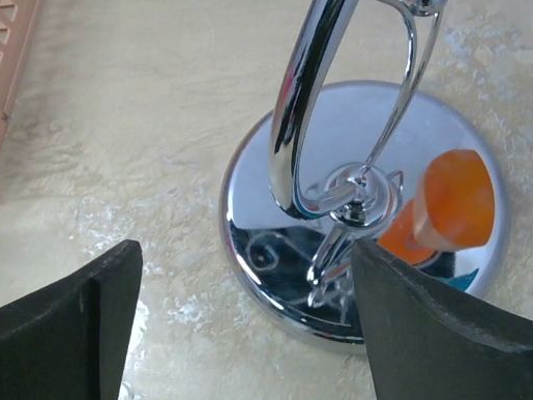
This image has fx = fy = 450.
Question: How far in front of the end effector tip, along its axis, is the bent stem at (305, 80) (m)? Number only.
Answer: 0.006

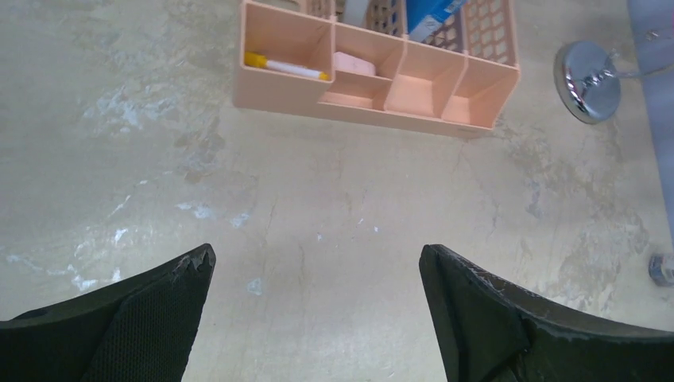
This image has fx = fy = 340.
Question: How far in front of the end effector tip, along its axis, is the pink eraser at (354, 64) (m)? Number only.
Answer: 0.271

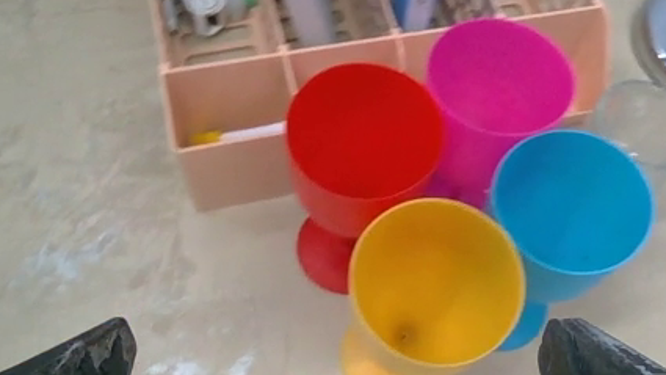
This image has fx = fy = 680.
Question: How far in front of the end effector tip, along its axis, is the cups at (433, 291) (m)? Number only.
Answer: 0.153

